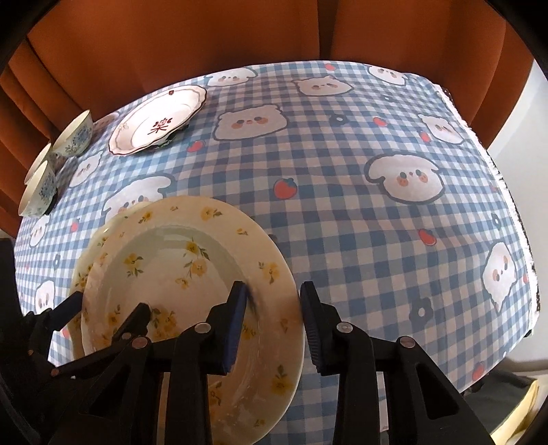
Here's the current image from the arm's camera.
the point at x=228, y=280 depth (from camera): 0.139 metres
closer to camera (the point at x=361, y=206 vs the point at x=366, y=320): The point at x=366, y=320
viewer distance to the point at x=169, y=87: 0.339 metres
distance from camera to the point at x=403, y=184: 0.201 metres
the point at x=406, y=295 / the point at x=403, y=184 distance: 0.124 metres
